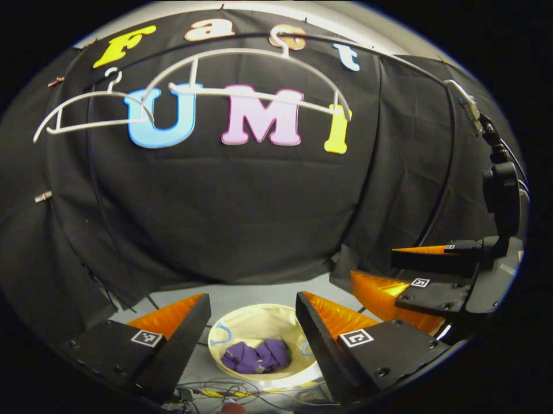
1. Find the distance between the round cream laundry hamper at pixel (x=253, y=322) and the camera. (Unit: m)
0.580 m
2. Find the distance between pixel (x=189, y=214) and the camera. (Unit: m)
0.789 m
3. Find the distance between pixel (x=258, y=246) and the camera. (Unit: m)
0.991 m
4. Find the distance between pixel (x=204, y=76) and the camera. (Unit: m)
0.515 m
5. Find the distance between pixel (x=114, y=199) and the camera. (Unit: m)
0.613 m
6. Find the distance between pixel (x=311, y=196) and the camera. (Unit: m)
0.956 m
